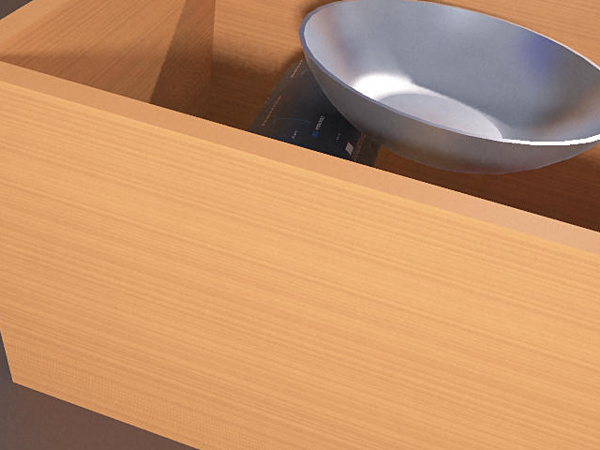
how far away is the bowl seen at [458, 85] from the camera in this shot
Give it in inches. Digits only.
16.8
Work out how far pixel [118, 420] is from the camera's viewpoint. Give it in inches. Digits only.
15.1
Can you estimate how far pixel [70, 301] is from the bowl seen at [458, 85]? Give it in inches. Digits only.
11.0
